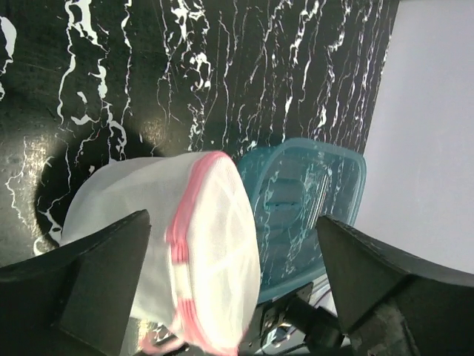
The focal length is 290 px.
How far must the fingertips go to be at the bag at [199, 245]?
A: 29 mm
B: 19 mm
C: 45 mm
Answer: C: 45 mm
